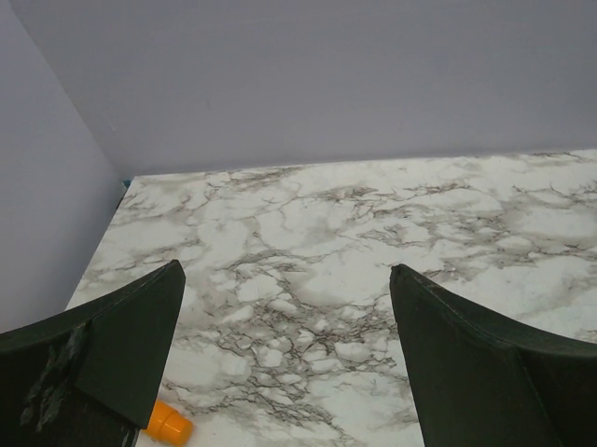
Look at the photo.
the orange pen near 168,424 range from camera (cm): 35.4
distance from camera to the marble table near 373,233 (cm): 52.2
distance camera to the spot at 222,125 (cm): 60.2
